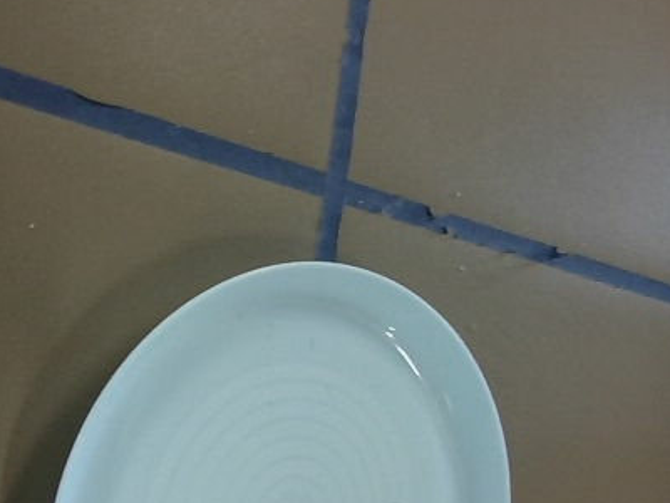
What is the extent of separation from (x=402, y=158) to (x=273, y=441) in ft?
0.420

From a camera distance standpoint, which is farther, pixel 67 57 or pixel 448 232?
pixel 448 232

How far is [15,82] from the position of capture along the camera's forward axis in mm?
238

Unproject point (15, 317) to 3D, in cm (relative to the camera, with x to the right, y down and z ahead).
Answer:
(-9.7, 2.0, 23.1)

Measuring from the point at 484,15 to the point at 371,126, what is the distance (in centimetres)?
8.7

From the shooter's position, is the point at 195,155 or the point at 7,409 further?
the point at 195,155

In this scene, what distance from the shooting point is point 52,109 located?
0.801 ft

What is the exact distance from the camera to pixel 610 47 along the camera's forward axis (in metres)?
0.414

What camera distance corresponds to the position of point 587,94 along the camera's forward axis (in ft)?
1.312

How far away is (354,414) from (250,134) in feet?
0.370

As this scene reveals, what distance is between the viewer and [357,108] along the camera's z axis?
31.5 centimetres

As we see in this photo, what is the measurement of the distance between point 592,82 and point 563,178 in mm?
55

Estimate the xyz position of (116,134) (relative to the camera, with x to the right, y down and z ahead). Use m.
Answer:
(-0.072, -0.038, 0.256)

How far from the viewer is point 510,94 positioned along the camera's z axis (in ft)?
1.206

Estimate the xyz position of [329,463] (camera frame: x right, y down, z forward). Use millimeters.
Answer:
(-2, 80, 290)

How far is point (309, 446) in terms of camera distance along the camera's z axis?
28.5 centimetres

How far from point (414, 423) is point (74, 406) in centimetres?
13.9

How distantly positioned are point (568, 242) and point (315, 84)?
155 mm

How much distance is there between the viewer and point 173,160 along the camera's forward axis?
0.266m

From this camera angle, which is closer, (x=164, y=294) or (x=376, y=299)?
(x=164, y=294)

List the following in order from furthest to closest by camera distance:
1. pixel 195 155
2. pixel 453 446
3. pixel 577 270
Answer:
pixel 577 270 > pixel 453 446 > pixel 195 155

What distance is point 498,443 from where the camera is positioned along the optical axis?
320 millimetres

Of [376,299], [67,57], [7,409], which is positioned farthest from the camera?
[376,299]
